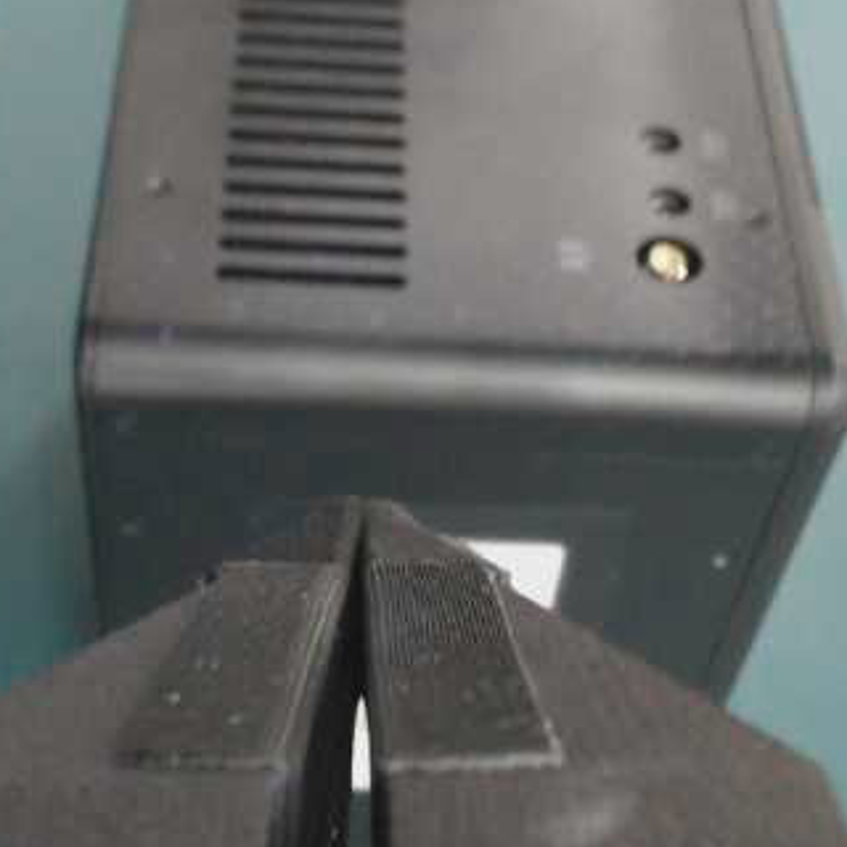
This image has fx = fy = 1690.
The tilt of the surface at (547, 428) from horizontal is 86 degrees.
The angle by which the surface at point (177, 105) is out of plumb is 90 degrees.
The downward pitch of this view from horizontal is 50 degrees.
